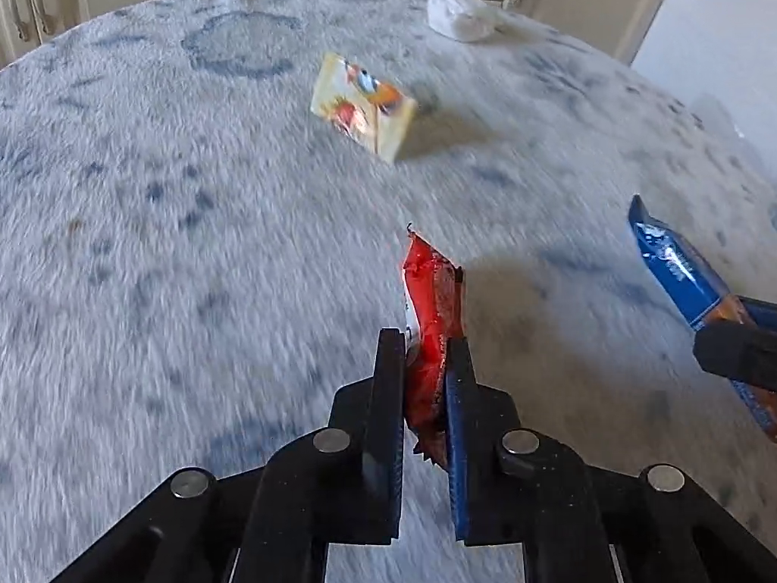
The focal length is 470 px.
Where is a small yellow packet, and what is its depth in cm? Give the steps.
Location: (364, 105)
Edges: (344, 132), (379, 79)
Apparent span = √((379 − 344)² + (132 − 79)²) = 64 px
Physical span ≈ 2.2 cm
Distance = focal length × physical span / apparent span = 470 × 2.2 / 64 = 16.2 cm
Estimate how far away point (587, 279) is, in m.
0.14
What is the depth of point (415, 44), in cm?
21.0
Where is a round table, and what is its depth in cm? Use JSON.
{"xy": [40, 305], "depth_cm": 9.4}
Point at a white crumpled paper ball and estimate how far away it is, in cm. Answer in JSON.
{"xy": [458, 14], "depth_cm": 21.4}
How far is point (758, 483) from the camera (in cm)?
9.8
